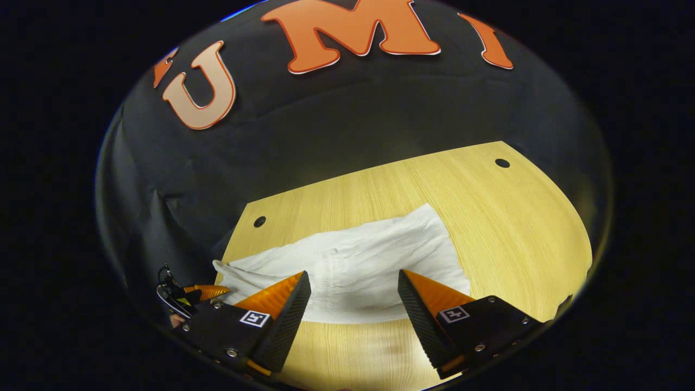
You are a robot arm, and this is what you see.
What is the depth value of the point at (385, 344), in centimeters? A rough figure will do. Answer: 23 cm.
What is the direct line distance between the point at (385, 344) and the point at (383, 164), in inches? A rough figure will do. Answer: It comes to 24 in.
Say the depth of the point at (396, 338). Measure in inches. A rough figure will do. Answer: It's roughly 9 in from the lens.
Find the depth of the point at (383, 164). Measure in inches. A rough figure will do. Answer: Approximately 25 in.
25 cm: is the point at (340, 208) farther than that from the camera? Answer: yes
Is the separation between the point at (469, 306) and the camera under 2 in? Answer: no
